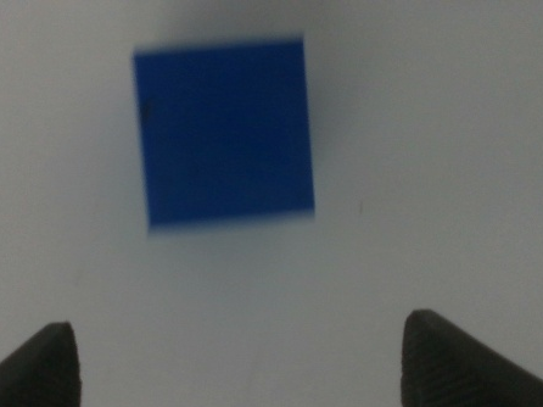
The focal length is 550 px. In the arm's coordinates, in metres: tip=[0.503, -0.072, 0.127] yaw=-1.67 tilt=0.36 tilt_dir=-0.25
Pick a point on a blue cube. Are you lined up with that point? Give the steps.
Blue cube: at (222, 96)
Where the gripper would land: (227, 286)
Offset right in the picture ≈ -0.001 m
Offset up in the picture ≈ 0.065 m
Picture right, in the arm's axes = (cos(yaw), sin(yaw)) = (cos(-1.67), sin(-1.67)) = (-0.099, -0.995)
Picture up, in the arm's axes = (-sin(yaw), cos(yaw)) = (0.995, -0.099)
Move = offset right × picture right + offset up × picture up = -0.001 × (-0.099, -0.995) + 0.065 × (0.995, -0.099) = (0.065, -0.005) m
New position = tip + move = (0.503, -0.072) + (0.065, -0.005) = (0.568, -0.077) m
Distance to move = √(0.065² + (-0.005)²) = 0.065 m
Lined up (within 0.02 m)? 0.065 ≥ 0.02, so no
